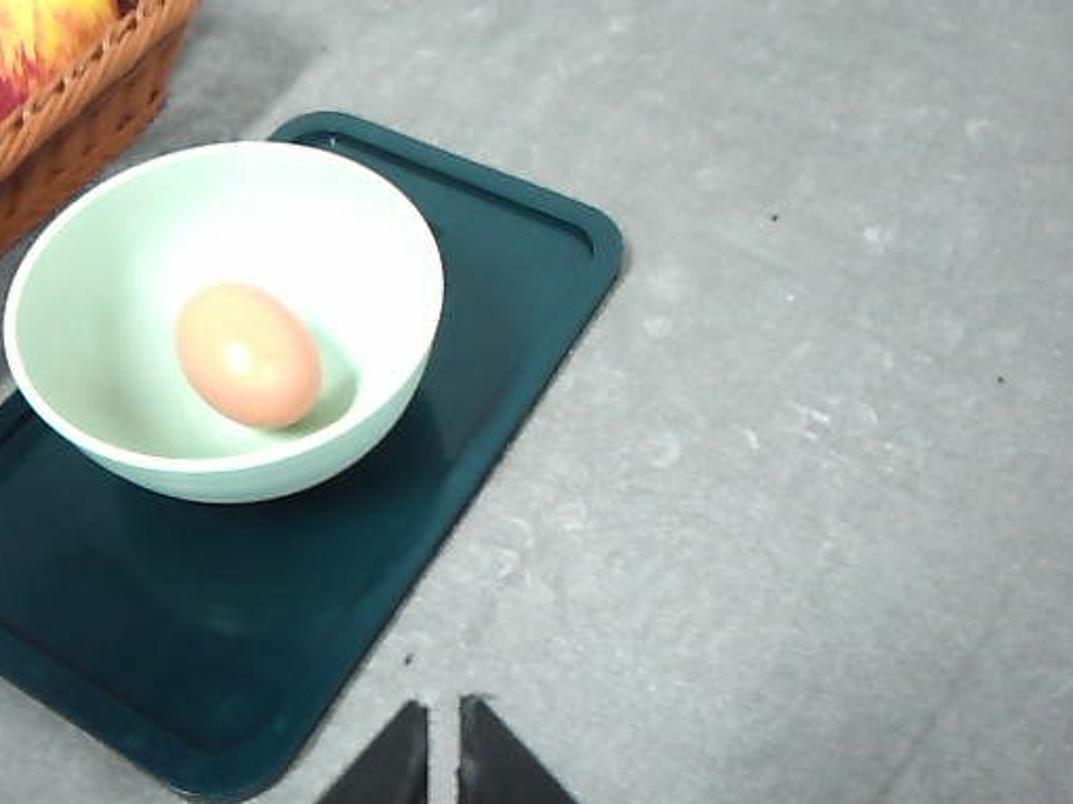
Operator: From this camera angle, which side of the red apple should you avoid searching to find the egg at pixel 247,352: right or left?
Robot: Left
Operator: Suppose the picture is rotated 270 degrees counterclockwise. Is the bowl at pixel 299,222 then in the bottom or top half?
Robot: Top
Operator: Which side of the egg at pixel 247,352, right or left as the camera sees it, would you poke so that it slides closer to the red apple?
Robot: Right
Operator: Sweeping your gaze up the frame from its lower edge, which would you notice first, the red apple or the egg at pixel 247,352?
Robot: The egg
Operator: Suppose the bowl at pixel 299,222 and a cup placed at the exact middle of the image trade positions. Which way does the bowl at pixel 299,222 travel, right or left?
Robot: Right
